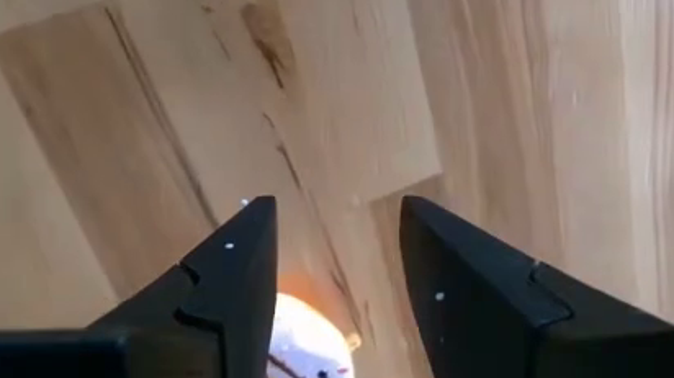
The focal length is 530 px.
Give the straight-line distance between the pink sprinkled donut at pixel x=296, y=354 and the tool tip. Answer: 0.098 meters.
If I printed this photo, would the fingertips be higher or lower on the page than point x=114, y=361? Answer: Higher.
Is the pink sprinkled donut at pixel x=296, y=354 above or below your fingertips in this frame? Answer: Below.
